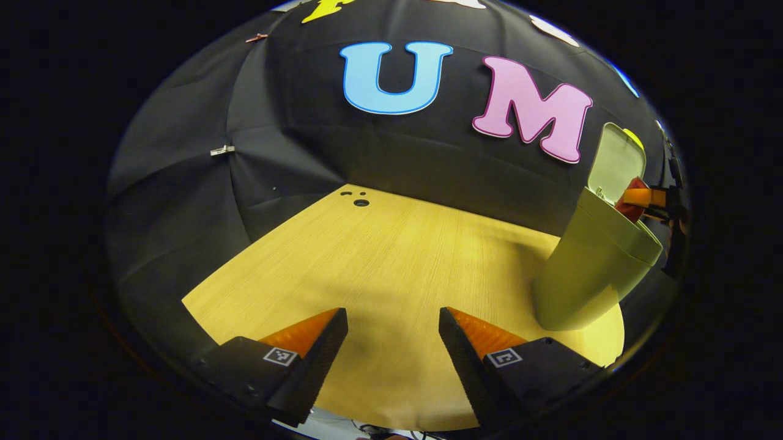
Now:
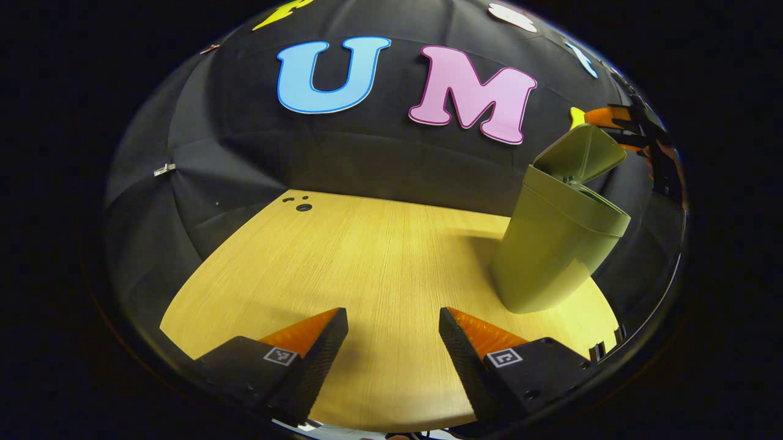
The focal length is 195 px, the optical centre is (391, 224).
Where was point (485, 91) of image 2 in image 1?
[545, 107]
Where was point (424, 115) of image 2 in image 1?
[487, 126]
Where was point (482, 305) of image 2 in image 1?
[518, 319]
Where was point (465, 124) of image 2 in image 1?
[526, 139]
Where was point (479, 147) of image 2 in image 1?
[538, 163]
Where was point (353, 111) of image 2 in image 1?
[418, 115]
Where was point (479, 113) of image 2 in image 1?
[540, 129]
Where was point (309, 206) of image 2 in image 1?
[366, 202]
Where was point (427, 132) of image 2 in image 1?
[488, 143]
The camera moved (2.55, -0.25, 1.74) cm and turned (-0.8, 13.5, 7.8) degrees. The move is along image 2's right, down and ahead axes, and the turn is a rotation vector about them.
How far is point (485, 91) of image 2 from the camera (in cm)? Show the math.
In image 1: (545, 107)
Lens distortion: too large to triangulate
Depth ≈ 37.9 cm
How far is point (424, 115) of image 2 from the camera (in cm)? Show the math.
In image 1: (487, 126)
Lens distortion: too large to triangulate
Depth ≈ 45.5 cm
